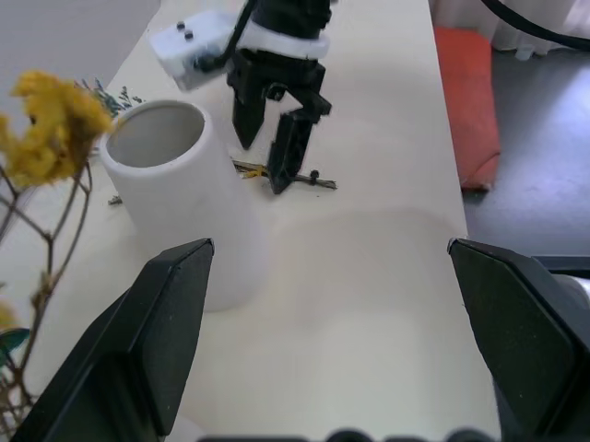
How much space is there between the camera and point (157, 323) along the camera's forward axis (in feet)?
0.21

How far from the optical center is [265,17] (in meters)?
0.23

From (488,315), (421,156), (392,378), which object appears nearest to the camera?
(488,315)

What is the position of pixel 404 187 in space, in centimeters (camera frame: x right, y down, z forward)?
(9.8, -3.2, 32.4)

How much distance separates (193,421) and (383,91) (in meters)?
0.36

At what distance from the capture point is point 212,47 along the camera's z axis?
233 millimetres

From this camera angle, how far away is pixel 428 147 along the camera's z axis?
0.35 meters

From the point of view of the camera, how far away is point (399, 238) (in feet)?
0.96

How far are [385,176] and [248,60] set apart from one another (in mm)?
161

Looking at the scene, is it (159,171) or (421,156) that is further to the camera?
(421,156)

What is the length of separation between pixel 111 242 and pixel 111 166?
0.557ft

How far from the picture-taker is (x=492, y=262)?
0.268 feet

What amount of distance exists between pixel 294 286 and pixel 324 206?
0.261 ft

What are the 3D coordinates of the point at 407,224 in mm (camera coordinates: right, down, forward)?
(94, 1, 301)

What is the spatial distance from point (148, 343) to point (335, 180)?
0.29 m

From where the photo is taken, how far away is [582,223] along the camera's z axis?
112.2 cm

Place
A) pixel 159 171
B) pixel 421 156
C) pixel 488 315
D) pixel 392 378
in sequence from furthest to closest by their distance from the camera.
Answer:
pixel 421 156 → pixel 392 378 → pixel 159 171 → pixel 488 315

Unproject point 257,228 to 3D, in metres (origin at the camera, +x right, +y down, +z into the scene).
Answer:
(-0.027, 0.004, 0.261)

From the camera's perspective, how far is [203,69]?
24.0cm

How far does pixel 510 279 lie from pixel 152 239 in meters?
0.18

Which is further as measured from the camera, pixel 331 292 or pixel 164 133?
pixel 331 292

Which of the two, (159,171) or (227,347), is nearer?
(159,171)

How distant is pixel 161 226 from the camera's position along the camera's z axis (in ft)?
0.63
